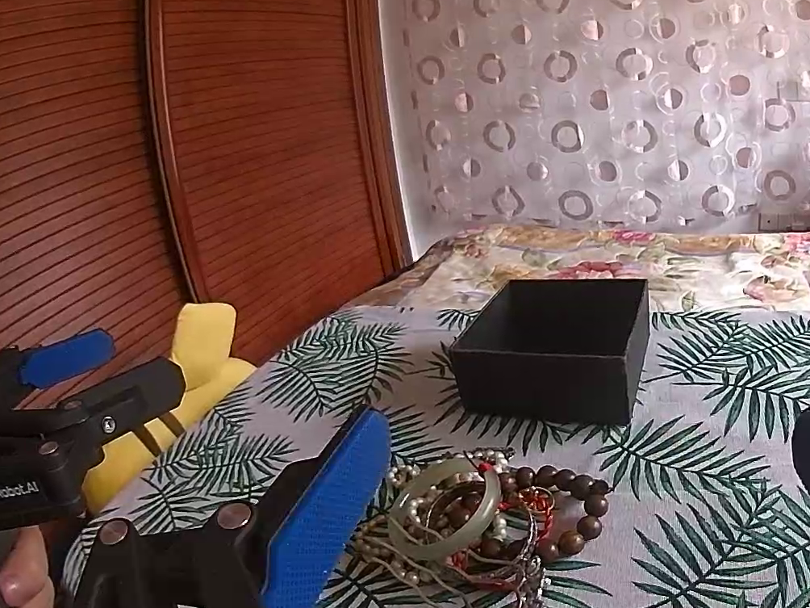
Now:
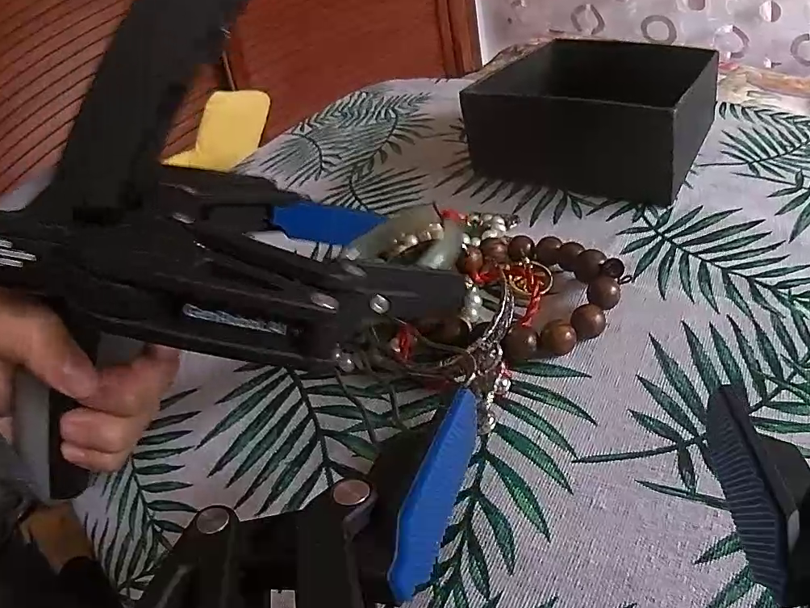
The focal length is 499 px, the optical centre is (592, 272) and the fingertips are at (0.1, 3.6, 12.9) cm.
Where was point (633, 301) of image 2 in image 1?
[617, 506]
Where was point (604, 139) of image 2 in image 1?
[572, 383]
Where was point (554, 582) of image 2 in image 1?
out of view
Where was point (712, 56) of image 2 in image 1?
[640, 286]
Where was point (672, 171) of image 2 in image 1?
[627, 398]
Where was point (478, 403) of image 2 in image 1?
[533, 598]
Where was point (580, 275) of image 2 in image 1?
[575, 494]
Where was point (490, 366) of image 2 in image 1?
[533, 572]
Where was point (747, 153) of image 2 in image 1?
[681, 362]
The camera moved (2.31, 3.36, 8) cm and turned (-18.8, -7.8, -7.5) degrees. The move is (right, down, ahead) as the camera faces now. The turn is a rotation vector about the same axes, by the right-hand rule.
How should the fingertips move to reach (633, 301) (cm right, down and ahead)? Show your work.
Same point in image 1: (617, 506)
Lens distortion: too large to triangulate
Estimated depth ≈ 21.2 cm
Right of the camera = (x - centre x) × depth / focal length = (633 - 592) × 21.2 / 499 = 1.7 cm
Down from the camera = (y - centre y) × depth / focal length = (301 - 272) × 21.2 / 499 = 1.2 cm
Offset = (right, down, depth) - fingertips = (1.7, 1.2, 21.2) - (0.1, 3.6, 12.9) = (1.6, -2.4, 8.3) cm
Between the fingers? no
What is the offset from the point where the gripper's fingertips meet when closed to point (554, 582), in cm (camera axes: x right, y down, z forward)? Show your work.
Same point in image 1: out of view, so can't triangulate
Estimated depth ≈ 12.3 cm
Right of the camera ≈ -1.1 cm
Down from the camera ≈ 8.9 cm
Offset = (right, down, depth) - fingertips = (-1.1, 8.9, 12.3) - (0.1, 3.6, 12.9) = (-1.2, 5.3, -0.6) cm
Between the fingers? no
